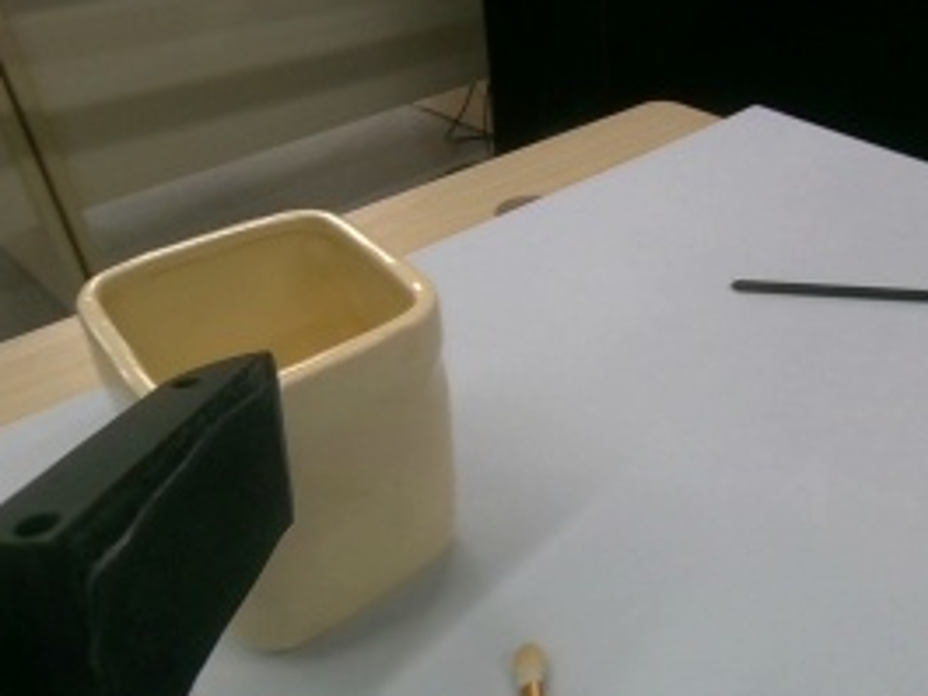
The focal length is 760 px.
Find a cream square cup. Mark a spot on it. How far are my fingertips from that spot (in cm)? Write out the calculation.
Where the fingertips would meet: at (633, 378), depth ≈ 11.4 cm
Cream square cup: at (281, 285), depth ≈ 25.7 cm
Ahead = object depth - fingertip depth = 25.7 - 11.4 = 14.3 cm
Right of the fingertips ≈ -10.7 cm
Down from the fingertips ≈ -2.2 cm
Total distance = sqrt(ahead^2 + right^2 + down^2) = sqrt(14.3^2 + (-10.7)^2 + (-2.2)^2) = 18.0 cm
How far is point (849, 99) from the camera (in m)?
1.096
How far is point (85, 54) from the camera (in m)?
1.205
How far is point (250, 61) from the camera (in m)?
1.414
